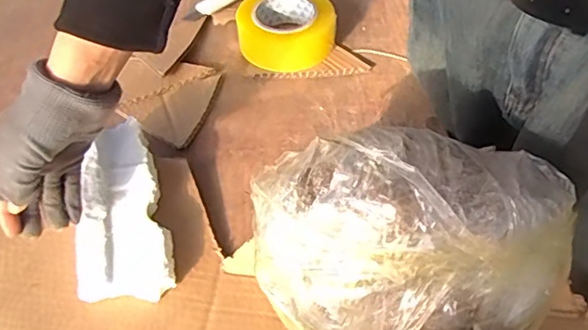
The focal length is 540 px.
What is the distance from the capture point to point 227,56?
2.365ft

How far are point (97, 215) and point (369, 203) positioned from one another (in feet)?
0.947

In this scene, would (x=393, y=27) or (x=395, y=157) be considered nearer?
(x=395, y=157)

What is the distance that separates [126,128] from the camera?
1.842 feet

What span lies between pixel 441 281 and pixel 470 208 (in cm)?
5.6

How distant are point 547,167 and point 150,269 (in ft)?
1.110

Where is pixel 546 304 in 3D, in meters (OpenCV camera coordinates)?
(0.179, 0.099, 0.380)

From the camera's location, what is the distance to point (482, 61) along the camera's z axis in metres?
0.463

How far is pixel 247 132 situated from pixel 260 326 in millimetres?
236

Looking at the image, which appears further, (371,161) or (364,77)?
(364,77)

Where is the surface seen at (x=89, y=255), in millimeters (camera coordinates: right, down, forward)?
(-182, 81, 488)

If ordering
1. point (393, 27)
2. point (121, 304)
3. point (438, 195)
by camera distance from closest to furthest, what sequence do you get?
point (438, 195)
point (121, 304)
point (393, 27)

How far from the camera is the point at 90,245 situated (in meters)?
0.492

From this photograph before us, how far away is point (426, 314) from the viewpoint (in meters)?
0.367

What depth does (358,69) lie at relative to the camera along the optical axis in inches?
27.21

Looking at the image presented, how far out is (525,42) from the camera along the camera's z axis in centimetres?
40.1

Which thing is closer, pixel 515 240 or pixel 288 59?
pixel 515 240

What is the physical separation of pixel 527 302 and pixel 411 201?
0.127m

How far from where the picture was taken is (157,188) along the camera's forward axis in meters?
0.531

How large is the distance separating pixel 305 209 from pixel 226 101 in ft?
1.126

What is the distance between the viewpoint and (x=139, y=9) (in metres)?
0.390

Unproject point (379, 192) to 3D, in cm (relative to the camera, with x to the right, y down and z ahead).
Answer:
(5.2, 1.7, 32.9)

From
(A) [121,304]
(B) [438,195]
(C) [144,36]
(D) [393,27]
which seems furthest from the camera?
(D) [393,27]
